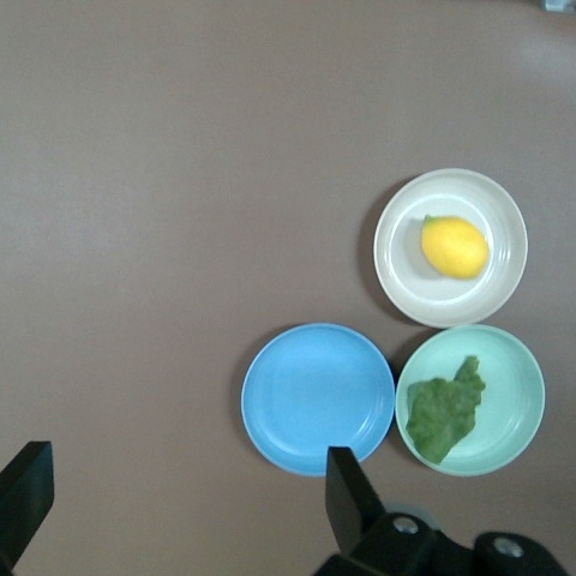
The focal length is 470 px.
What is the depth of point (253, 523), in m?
0.624
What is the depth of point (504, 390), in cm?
61.2
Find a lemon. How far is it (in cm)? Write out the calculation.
Position in the image: (454, 246)
Edges: (423, 247), (487, 247)
Span in pixels = 487 - 423 = 64 px
True span: about 7.4 cm
Distance = focal length * true span / span in pixels = 470 * 7.4 / 64 = 54.3 cm
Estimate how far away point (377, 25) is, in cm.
58.6
